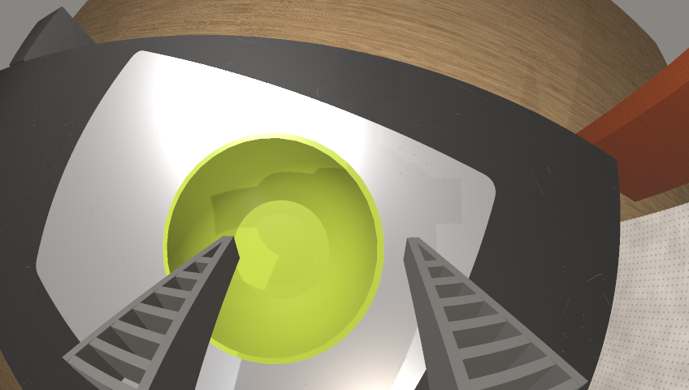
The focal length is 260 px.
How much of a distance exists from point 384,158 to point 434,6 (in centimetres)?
168.9

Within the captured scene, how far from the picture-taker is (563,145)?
169 mm

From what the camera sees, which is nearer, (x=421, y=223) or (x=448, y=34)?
(x=421, y=223)

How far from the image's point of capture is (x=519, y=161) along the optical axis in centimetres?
16.5

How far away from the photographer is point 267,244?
0.485 ft

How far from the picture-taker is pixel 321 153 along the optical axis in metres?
0.124

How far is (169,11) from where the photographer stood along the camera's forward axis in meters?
1.356

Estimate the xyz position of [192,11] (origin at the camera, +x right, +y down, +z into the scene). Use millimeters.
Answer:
(-1073, -1291, 1327)

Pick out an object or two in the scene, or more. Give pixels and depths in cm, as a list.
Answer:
- bowl [282,244]: 14.8 cm

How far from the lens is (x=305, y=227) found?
15.0cm

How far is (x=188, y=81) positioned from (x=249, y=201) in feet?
0.429

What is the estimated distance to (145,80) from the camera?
18.8 cm

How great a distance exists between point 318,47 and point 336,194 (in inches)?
5.12

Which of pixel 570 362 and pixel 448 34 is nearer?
pixel 570 362

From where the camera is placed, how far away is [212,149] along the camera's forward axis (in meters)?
0.168

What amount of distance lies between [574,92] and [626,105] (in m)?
0.726

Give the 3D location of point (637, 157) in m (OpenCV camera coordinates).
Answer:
(1.396, -0.180, 0.685)

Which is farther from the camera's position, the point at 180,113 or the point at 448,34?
the point at 448,34
